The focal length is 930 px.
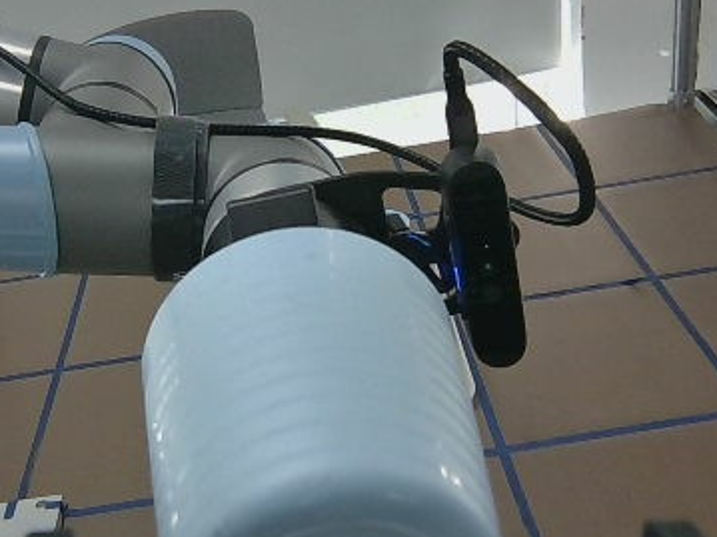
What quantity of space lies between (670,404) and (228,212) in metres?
0.703

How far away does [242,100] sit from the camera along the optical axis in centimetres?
219.2

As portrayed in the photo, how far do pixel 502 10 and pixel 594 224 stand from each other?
144.9 centimetres

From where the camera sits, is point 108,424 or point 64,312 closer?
point 108,424

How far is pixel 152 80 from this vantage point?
1.756 feet

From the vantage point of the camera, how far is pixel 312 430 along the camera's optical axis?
0.617 feet

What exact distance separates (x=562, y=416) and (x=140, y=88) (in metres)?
0.585

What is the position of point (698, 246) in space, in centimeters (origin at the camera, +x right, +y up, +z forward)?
(41.3, 2.8, 117.1)

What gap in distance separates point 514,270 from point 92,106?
9.24 inches

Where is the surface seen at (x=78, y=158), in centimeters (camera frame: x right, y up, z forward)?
(-13.2, 5.2, 42.8)

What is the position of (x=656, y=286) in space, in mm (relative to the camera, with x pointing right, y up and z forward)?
(343, -20, 1110)

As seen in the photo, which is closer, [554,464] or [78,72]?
[78,72]

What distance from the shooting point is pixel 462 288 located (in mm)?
367

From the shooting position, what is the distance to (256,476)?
18.0cm

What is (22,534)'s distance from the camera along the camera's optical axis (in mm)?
868

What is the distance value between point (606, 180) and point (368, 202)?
1.016 metres

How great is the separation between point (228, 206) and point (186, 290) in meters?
0.107

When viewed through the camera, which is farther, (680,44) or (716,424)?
(680,44)

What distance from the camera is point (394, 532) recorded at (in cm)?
18.2

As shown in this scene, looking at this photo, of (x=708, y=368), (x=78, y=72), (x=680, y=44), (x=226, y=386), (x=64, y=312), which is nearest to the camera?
(x=226, y=386)

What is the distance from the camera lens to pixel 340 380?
0.202m

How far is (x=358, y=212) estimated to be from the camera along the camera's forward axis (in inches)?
15.37

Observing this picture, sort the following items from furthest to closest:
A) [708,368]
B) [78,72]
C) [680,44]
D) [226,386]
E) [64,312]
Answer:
1. [680,44]
2. [64,312]
3. [708,368]
4. [78,72]
5. [226,386]
